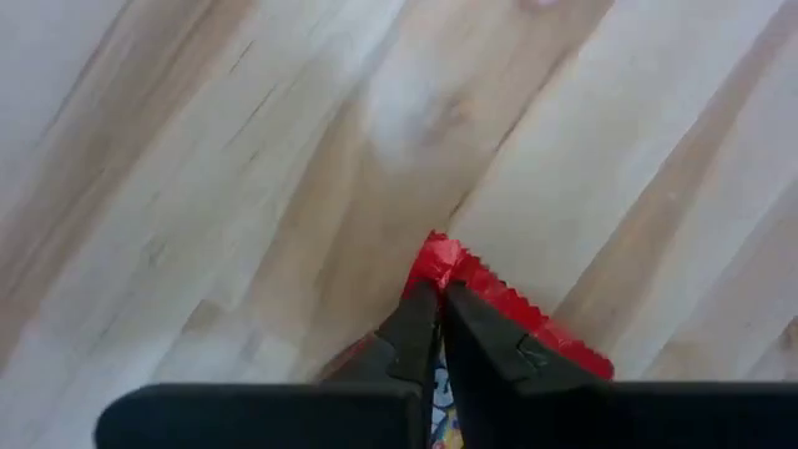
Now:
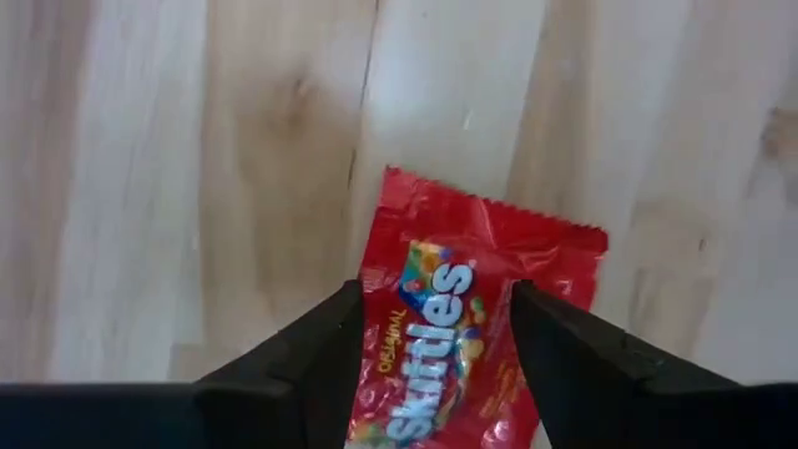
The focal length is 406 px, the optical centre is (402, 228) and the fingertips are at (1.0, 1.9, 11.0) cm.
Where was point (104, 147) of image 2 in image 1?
[239, 81]
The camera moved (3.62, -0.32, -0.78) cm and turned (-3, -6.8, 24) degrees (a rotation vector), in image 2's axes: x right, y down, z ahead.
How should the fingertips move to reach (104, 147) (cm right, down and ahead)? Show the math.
In image 1: (239, 81)
Lens distortion: small
With the camera's turn undone = (239, 81) rotated by (3, 6.8, -24) degrees = (242, 132)
Disparity in x = 242 - 104 = 138 px
Pixels from centre = 242 - 402 = -160 px
Depth = (focal length × move right - pixels from centre × move ahead) / disparity = (406 × 3.62 - (-160) × (-0.78)) / 138 = (1469.72 - 124.8) / 138 = 1344.92 / 138 = 9.7 cm
Right of the camera = (x - centre x) × depth / focal length = (104 - 402) × 9.7 / 406 = -7.1 cm
Down from the camera = (y - centre y) × depth / focal length = (147 - 228) × 9.7 / 406 = -1.9 cm
From the fingertips = (right, down, depth) - fingertips = (-7.1, -1.9, 9.7) - (1.0, 1.9, 11.0) = (-8.1, -3.8, -1.3) cm
Between the fingers? no
